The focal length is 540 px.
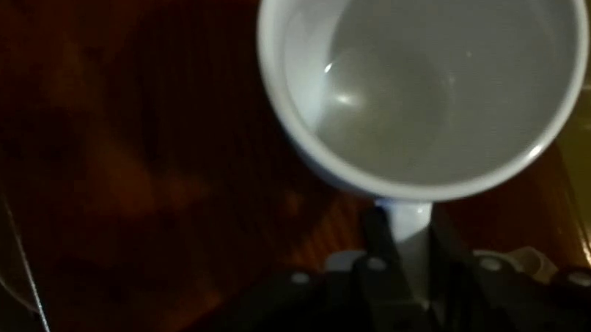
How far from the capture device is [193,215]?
0.27 metres

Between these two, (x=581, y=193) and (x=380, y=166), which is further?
(x=581, y=193)

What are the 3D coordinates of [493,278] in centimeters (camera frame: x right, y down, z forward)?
(4.5, 2.6, 12.1)

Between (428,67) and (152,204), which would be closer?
(428,67)

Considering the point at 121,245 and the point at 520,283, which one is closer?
the point at 520,283

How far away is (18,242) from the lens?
0.29 meters

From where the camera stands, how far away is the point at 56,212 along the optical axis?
0.937ft

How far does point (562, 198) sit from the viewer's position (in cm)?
23.4

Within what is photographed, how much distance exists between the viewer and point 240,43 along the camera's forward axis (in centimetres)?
26.9

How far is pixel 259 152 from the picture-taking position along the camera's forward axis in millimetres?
267

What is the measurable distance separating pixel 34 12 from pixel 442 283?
10.07 inches

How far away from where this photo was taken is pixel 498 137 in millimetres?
156

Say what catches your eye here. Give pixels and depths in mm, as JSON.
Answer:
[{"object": "cup", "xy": [450, 39], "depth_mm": 174}]

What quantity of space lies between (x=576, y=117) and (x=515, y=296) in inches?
12.29

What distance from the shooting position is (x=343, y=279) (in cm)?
13.0

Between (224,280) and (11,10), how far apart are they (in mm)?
182

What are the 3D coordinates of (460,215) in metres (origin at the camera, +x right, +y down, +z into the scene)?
(0.074, 0.023, 0.241)

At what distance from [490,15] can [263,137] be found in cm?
13.3
